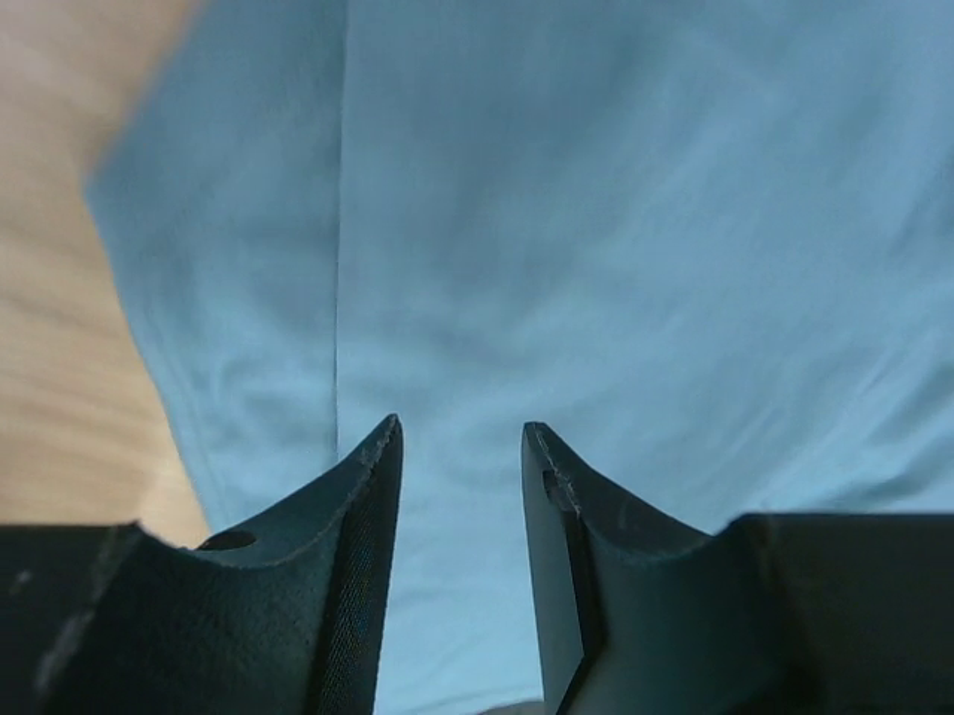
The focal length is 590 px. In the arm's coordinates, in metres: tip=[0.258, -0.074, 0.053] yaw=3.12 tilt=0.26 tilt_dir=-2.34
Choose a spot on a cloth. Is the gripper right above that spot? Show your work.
Cloth: at (650, 227)
Spot straight below the gripper: (442, 334)
Offset right in the picture ≈ 0.060 m
Offset up in the picture ≈ 0.033 m
Picture right, in the arm's axes = (cos(yaw), sin(yaw)) = (cos(3.12), sin(3.12)) = (-1.000, 0.022)
Picture up, in the arm's axes = (-sin(yaw), cos(yaw)) = (-0.022, -1.000)
Move = offset right * picture right + offset up * picture up = 0.060 * (-1.000, 0.022) + 0.033 * (-0.022, -1.000) = (-0.061, -0.032) m
Goal = tip + move = (0.258, -0.074) + (-0.061, -0.032) = (0.197, -0.106) m
Length of the move = sqrt((-0.061)^2 + (-0.032)^2) = 0.069 m
Lined up (within 0.02 m)? 0.069 >= 0.02, so no
